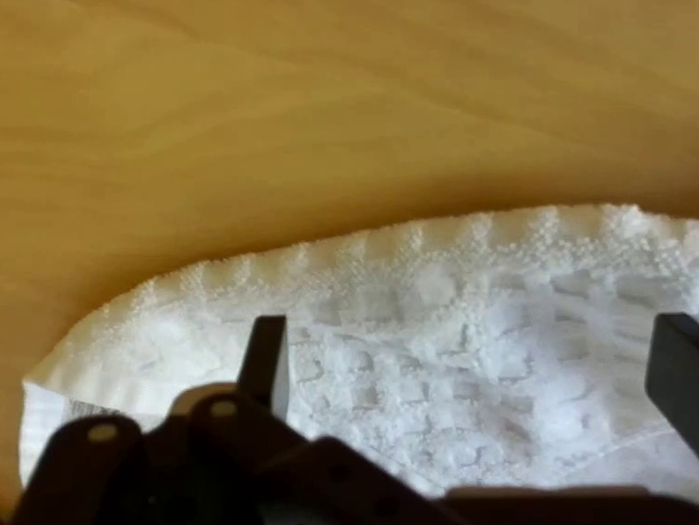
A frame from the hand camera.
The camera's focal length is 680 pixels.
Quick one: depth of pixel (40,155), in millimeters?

About 221 mm

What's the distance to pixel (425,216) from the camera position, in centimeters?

About 20.9 cm

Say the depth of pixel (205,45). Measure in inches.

About 7.5 in

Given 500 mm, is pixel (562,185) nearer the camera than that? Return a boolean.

True

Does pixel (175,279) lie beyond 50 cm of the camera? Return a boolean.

False

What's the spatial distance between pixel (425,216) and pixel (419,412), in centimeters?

About 7.2 cm

